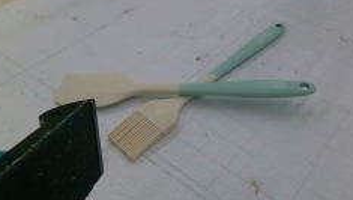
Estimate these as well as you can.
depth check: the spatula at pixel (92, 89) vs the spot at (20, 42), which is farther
The spot at (20, 42)
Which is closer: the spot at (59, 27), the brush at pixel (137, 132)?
The brush at pixel (137, 132)
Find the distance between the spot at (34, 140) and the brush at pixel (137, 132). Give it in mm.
Roughly 167 mm
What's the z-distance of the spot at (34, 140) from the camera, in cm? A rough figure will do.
Roughly 8 cm
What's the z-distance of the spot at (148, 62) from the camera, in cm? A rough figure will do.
Roughly 31 cm
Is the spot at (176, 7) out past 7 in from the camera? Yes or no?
Yes
